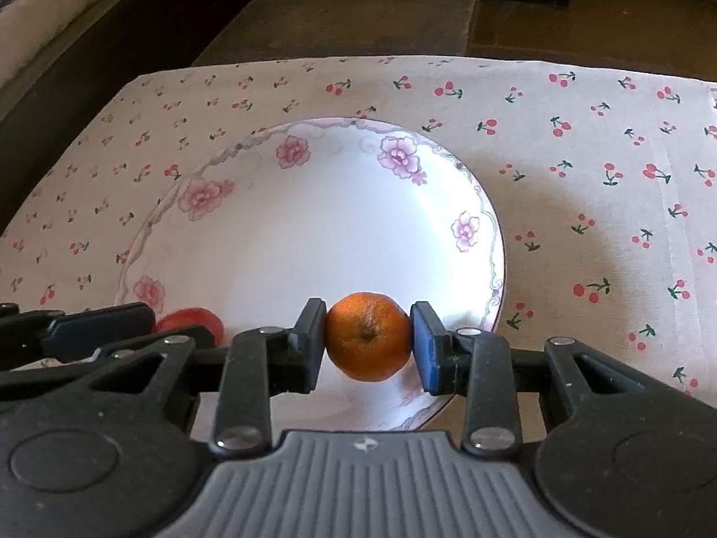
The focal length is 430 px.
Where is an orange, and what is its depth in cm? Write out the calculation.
Position in the image: (368, 334)
Opposite edges: (368, 292), (368, 381)
Size in pixels = 381 − 292 = 89 px
True size ≈ 2.9 cm
Distance from the camera = focal length × true size ÷ size in pixels = 430 × 2.9 ÷ 89 = 14.0 cm
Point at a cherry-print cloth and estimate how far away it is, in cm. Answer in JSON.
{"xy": [651, 232], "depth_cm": 19.3}
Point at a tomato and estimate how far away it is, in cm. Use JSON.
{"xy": [192, 315], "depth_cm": 17.7}
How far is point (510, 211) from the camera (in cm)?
22.1
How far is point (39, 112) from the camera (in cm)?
34.4
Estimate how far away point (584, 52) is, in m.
0.72
